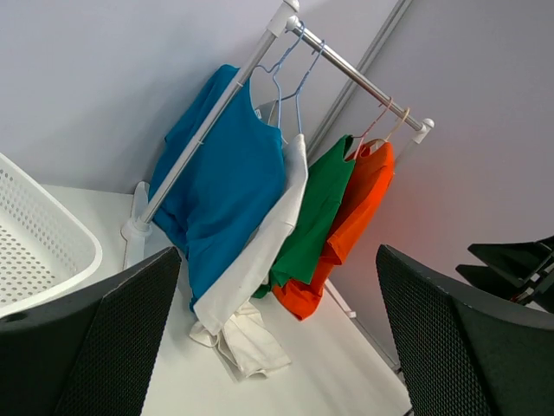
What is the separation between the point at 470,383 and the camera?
7.6 centimetres

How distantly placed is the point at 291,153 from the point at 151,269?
44.0 centimetres

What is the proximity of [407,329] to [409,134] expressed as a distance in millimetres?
904

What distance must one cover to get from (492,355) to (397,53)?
1.093 meters

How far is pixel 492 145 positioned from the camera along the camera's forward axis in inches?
31.84

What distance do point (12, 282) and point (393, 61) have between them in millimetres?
1043

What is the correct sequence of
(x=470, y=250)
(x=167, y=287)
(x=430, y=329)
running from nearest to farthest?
1. (x=430, y=329)
2. (x=167, y=287)
3. (x=470, y=250)

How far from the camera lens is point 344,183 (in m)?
0.695

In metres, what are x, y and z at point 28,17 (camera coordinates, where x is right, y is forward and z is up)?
(-0.396, 0.530, 0.304)

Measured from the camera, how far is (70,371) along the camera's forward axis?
0.073 m

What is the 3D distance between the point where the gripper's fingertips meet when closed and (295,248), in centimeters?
54.0

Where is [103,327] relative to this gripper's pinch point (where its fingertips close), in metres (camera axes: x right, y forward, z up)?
(-0.043, -0.064, -0.012)

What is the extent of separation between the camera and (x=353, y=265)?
102.7 centimetres

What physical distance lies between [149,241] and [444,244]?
28.15 inches

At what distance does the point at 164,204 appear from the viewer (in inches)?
30.65

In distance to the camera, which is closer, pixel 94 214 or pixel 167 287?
pixel 167 287

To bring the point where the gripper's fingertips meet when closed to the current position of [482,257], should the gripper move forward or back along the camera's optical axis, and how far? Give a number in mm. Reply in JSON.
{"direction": "forward", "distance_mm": 323}

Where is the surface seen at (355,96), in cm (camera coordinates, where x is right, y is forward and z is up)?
(24.0, 107.2, 36.2)

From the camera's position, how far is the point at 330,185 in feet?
2.532

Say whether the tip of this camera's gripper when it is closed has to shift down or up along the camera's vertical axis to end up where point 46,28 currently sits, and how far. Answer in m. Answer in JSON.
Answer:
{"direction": "up", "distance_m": 0.317}

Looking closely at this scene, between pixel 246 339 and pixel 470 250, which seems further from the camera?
pixel 246 339

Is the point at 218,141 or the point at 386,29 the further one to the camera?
the point at 386,29

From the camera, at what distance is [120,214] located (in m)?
0.743

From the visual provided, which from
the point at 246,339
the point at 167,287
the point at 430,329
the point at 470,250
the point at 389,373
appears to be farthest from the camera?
the point at 389,373

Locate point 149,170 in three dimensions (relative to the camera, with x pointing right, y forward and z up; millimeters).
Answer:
(-325, 838, 100)

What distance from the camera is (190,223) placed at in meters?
0.743

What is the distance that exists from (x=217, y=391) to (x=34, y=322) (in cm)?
52.2
